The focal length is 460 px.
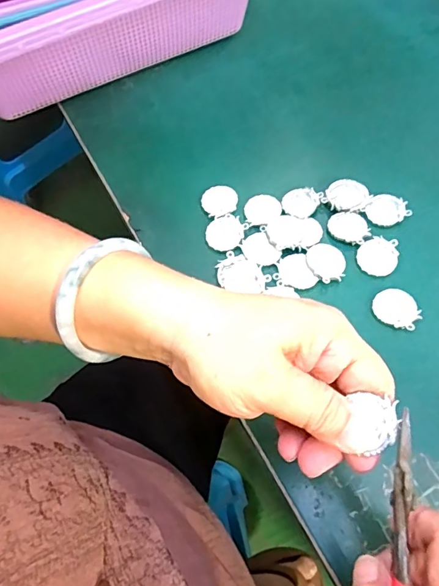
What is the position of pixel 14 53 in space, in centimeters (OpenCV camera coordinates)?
(-14.8, -17.4, 33.1)

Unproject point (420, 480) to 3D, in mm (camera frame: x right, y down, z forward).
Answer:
(116, 108, 262)

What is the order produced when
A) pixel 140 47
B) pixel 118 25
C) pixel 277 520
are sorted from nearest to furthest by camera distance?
pixel 118 25, pixel 140 47, pixel 277 520

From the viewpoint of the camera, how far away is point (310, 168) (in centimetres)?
36.6

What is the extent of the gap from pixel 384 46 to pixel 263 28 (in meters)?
0.119

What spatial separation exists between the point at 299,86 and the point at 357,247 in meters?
0.178

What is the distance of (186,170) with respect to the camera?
375 millimetres

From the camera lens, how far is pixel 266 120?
1.300 ft

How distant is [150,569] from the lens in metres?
0.218

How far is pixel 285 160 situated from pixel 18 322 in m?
0.239

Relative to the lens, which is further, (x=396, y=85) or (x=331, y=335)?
(x=396, y=85)

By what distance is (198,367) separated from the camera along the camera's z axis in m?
0.196

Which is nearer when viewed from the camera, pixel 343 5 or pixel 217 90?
pixel 217 90

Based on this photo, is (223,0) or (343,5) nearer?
(223,0)

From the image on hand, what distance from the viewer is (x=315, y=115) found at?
1.307 feet

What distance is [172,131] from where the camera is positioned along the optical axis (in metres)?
0.399

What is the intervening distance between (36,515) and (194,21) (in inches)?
15.52

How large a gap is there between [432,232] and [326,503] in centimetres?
20.6

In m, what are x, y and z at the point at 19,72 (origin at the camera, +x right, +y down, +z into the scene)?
(-0.154, -0.170, 0.351)

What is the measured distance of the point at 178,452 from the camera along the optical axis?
49.6 centimetres

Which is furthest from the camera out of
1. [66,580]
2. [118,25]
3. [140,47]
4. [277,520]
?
[277,520]

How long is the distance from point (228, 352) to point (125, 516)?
118 mm

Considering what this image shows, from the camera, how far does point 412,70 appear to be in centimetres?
41.9
